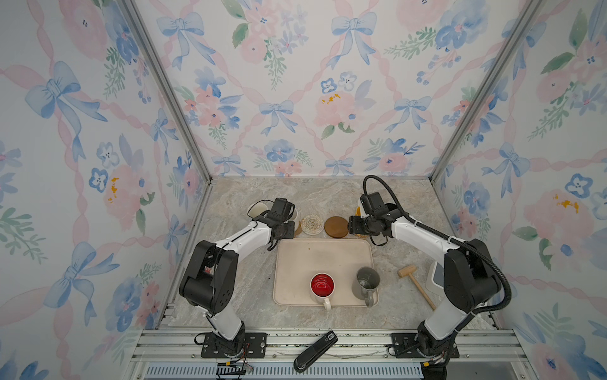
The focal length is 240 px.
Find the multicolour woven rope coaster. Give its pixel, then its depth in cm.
(311, 225), 103.7 cm
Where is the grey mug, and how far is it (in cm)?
(365, 280), 87.4 cm
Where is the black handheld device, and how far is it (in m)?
(328, 339), 0.733 m
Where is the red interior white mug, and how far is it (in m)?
(322, 284), 0.863 m
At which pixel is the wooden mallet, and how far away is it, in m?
(408, 270), 0.901 m
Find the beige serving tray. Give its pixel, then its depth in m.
(342, 258), 0.959 m
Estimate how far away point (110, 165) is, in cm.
63.1
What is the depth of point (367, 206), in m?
0.76
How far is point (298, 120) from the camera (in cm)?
101.8
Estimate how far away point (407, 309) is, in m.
0.83
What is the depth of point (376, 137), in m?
1.09
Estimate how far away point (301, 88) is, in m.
0.92
